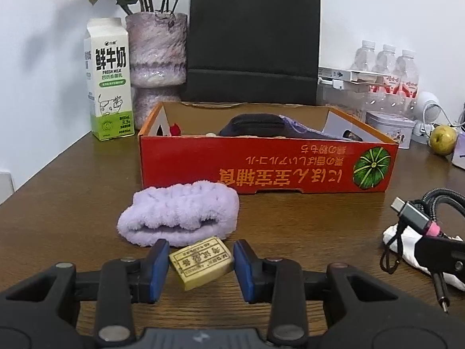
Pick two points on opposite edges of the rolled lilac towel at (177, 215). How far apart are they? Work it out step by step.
Actual size ≈ 10.4 cm
Edges: (117, 222), (239, 208)
Apparent size = √((239 - 117)² + (222 - 208)²) = 123 px
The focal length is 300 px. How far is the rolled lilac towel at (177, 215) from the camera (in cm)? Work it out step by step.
Depth = focal length × actual size / apparent size = 300 × 10.4 / 123 = 25.4 cm
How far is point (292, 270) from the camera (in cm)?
9.5
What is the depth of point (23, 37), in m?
0.62
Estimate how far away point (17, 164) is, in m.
0.76
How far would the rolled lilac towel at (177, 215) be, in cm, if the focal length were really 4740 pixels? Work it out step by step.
Depth = focal length × actual size / apparent size = 4740 × 10.4 / 123 = 400.8 cm
